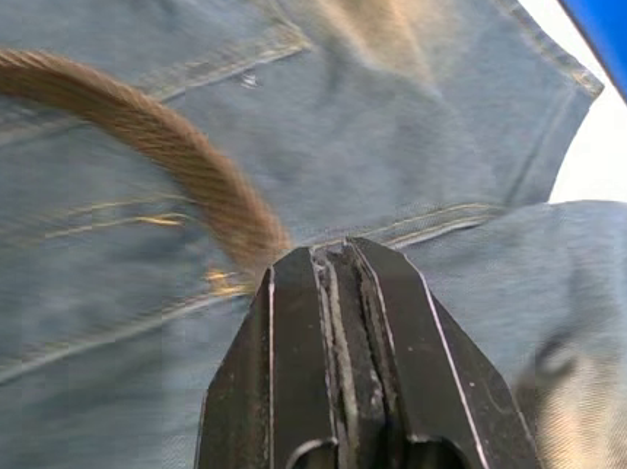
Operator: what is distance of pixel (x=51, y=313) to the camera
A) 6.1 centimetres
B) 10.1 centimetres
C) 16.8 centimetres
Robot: C
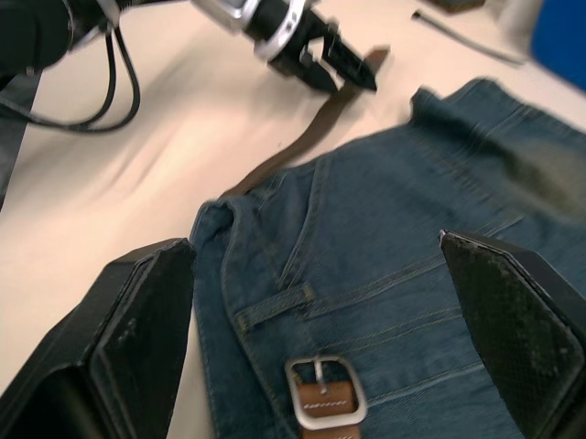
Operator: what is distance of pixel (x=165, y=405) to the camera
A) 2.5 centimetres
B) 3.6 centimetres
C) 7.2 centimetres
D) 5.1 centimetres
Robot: C
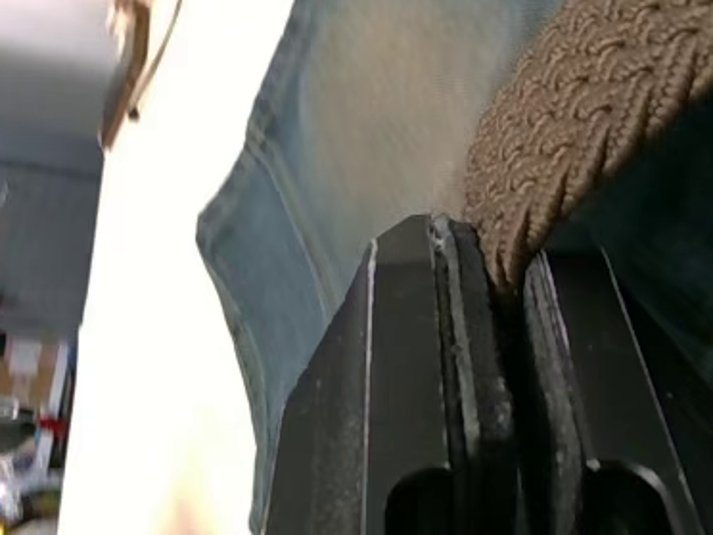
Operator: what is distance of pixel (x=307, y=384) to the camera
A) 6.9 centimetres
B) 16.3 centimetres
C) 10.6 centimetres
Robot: A
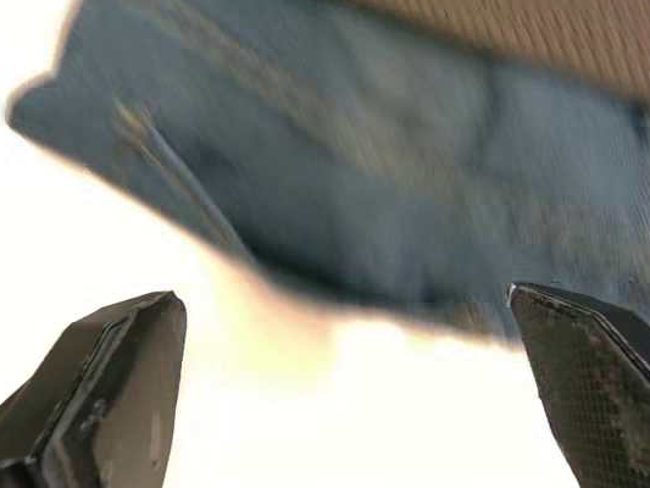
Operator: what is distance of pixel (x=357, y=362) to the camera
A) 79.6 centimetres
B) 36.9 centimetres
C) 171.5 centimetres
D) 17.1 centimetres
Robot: D
